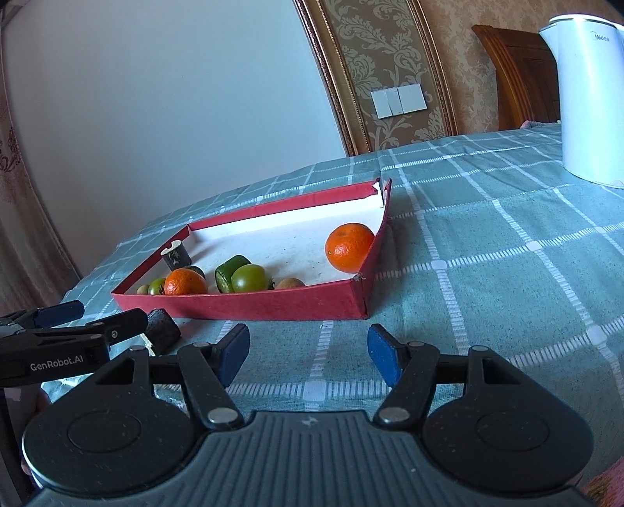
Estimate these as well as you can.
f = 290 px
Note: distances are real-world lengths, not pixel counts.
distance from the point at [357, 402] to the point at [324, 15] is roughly 945 millimetres
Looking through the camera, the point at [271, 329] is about 222 millimetres away.
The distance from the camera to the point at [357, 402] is 144 millimetres.
